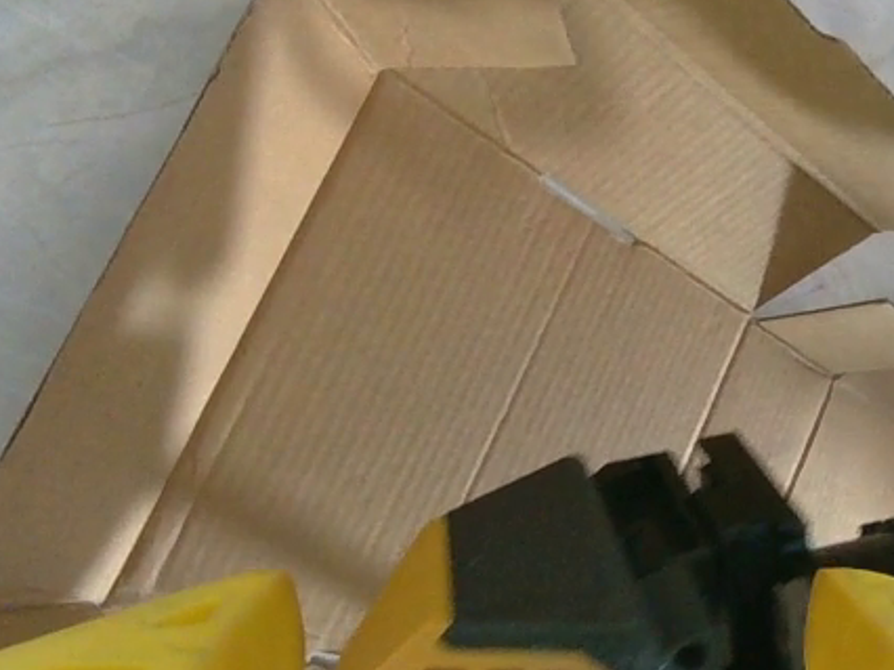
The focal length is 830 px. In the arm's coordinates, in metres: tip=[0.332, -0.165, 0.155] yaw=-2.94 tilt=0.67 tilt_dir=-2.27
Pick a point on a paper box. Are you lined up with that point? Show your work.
Paper box: pixel (517, 280)
Going straight down, the gripper lands at: (269, 419)
Offset right in the picture: about 0.070 m
Offset up in the picture: about 0.034 m
Picture right, in the arm's axes = (cos(yaw), sin(yaw)) = (cos(-2.94), sin(-2.94)) = (-0.980, -0.200)
Picture up, in the arm's axes = (-sin(yaw), cos(yaw)) = (0.200, -0.980)
Move = offset right * picture right + offset up * picture up = 0.070 * (-0.980, -0.200) + 0.034 * (0.200, -0.980) = (-0.062, -0.047) m
New position = tip + move = (0.332, -0.165) + (-0.062, -0.047) = (0.270, -0.212) m
Length of the move = sqrt((-0.062)^2 + (-0.047)^2) = 0.078 m
Lined up (within 0.02 m)? 0.078 >= 0.02, so no
